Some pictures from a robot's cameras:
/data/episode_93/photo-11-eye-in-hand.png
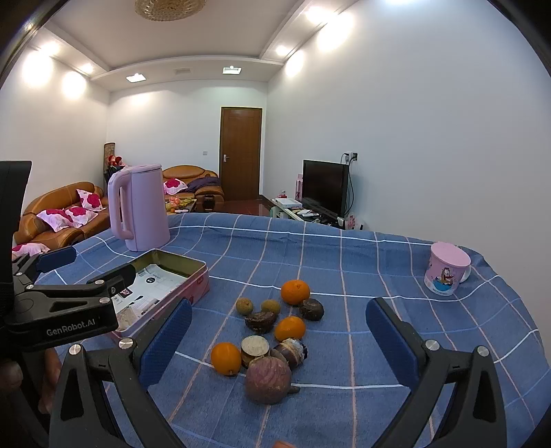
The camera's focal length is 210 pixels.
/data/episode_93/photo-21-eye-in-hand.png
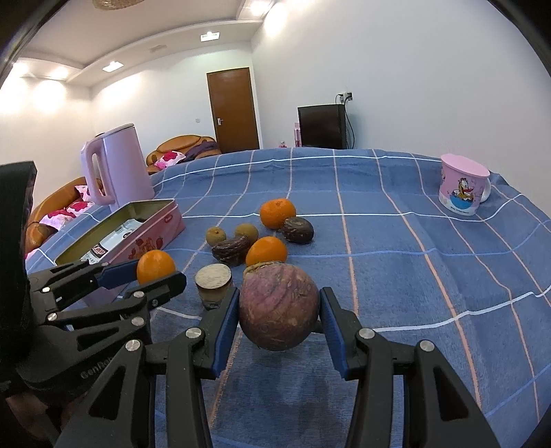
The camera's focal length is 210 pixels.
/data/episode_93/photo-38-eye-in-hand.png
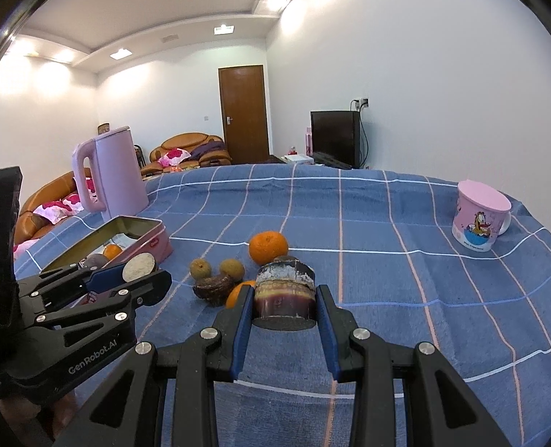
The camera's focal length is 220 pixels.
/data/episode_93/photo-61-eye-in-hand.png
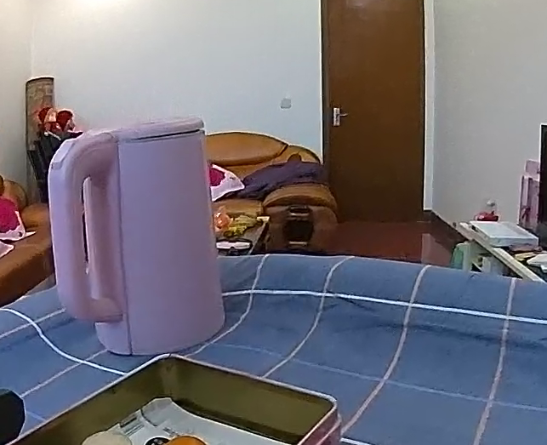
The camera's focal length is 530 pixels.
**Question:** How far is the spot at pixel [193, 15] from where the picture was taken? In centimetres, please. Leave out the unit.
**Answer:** 423.9

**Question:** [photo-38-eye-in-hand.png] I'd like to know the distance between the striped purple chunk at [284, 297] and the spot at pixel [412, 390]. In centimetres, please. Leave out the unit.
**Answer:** 7.0

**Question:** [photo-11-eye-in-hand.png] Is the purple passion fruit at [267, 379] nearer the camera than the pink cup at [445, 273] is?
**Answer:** Yes

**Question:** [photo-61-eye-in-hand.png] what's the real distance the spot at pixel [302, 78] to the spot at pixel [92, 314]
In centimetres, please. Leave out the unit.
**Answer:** 410.6

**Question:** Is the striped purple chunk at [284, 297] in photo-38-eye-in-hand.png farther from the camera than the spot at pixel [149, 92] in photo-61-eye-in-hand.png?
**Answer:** No

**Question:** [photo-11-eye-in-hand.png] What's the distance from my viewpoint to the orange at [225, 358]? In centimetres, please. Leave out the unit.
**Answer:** 19.5

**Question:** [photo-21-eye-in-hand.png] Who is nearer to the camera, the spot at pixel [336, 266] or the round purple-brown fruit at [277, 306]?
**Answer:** round purple-brown fruit at [277, 306]

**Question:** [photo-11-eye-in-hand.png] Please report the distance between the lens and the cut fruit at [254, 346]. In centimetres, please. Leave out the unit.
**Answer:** 21.5

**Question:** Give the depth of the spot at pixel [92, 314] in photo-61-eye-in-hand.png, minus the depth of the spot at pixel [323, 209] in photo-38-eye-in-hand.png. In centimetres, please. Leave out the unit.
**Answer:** 5.9

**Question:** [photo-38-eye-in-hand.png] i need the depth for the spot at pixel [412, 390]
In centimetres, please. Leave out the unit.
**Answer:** 4.8

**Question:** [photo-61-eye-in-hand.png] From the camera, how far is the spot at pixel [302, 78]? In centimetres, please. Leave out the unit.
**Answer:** 431.6

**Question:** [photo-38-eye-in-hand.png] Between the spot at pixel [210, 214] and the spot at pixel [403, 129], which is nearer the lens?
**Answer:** spot at pixel [210, 214]

